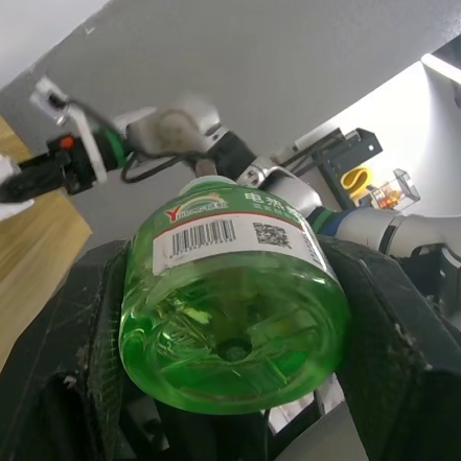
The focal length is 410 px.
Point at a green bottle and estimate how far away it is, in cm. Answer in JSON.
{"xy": [235, 317], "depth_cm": 7.2}
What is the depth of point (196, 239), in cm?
7.1
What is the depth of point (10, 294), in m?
0.418
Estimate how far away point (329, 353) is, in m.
0.076
